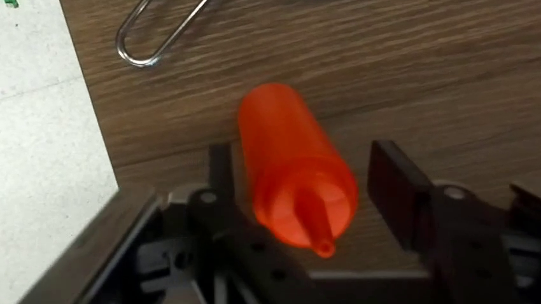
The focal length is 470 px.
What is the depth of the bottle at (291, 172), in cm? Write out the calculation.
Actual size ≈ 3.5 cm
Opposite edges: (251, 200), (333, 144)
Size in pixels = √((333 − 251)² + (200 − 144)²) = 99 px
Depth = focal length × actual size / size in pixels = 470 × 3.5 / 99 = 16.6 cm
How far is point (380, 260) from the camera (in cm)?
25.6
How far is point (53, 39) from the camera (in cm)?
91.3
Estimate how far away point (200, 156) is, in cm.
24.2
